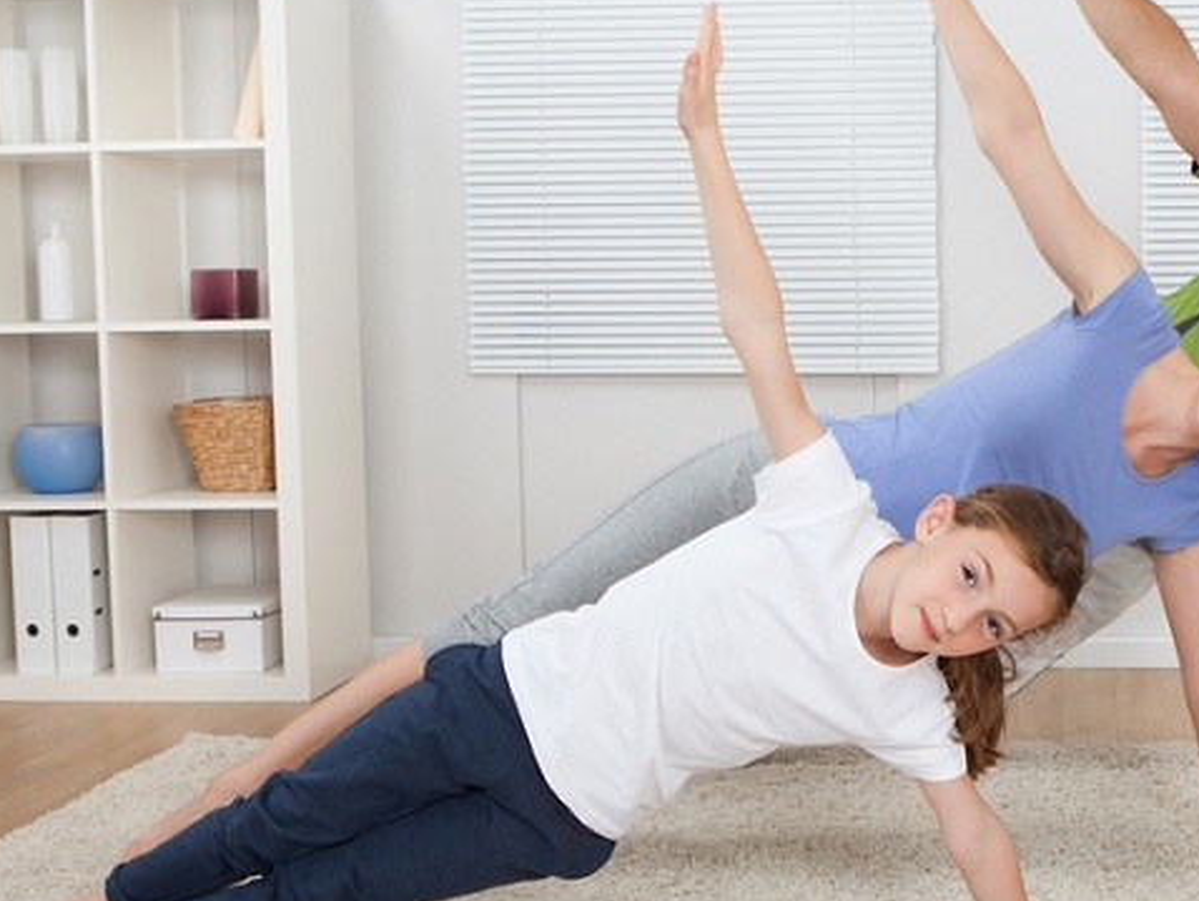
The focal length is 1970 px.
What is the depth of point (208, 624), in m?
4.148
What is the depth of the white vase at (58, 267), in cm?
418.8
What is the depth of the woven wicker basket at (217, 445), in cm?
414.1
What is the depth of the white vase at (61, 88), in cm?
416.4
